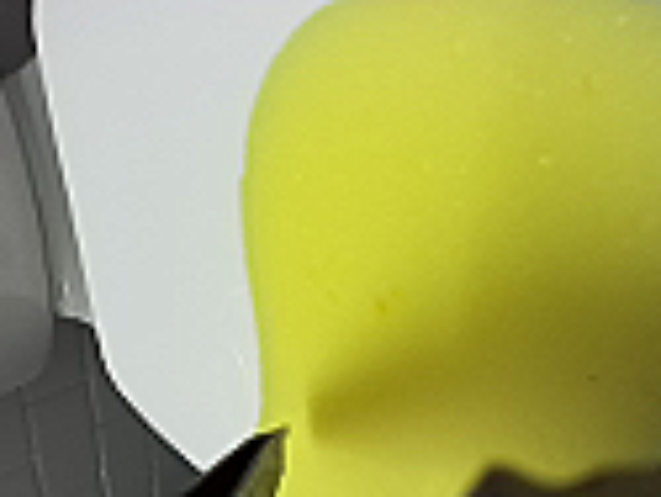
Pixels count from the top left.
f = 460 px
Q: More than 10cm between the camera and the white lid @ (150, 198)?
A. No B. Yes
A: B
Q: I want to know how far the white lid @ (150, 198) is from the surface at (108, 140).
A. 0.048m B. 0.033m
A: A
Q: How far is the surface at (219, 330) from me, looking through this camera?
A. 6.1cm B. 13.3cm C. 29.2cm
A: C
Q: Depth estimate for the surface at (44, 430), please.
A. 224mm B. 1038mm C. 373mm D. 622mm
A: D
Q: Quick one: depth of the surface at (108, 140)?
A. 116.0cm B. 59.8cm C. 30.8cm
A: C
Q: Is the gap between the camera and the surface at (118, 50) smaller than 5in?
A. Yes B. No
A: B
